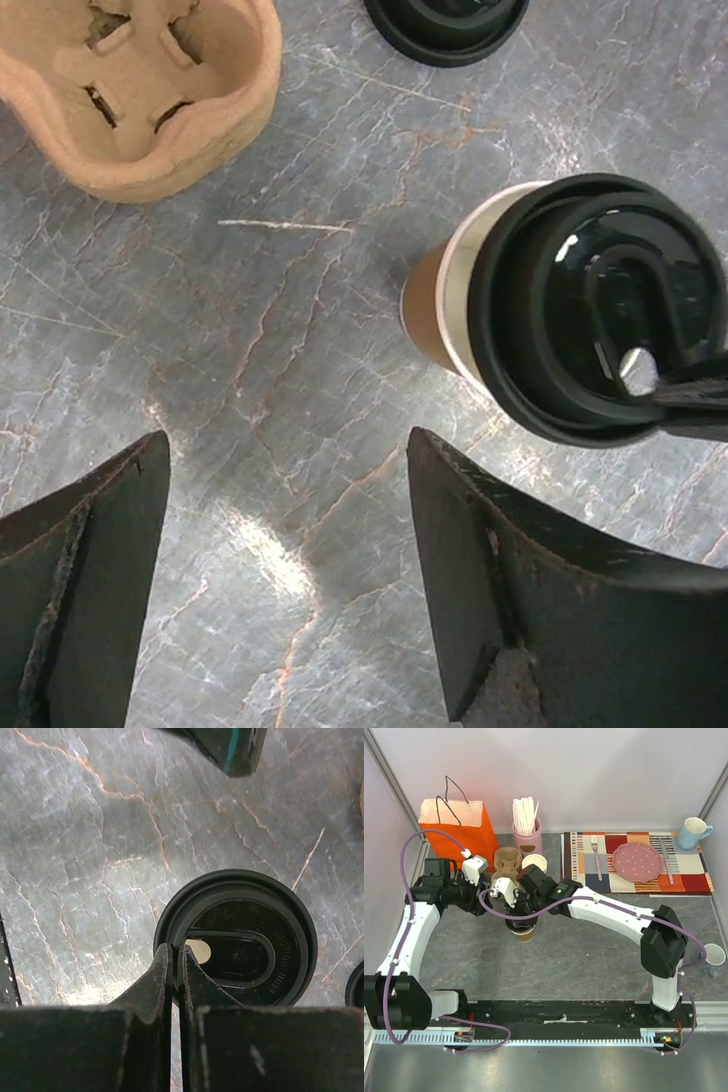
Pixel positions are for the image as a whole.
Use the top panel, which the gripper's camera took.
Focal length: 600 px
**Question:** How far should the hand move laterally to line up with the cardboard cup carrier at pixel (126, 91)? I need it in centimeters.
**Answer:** left: 7.1 cm

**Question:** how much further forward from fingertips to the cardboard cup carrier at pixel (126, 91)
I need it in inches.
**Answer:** approximately 7.0 in

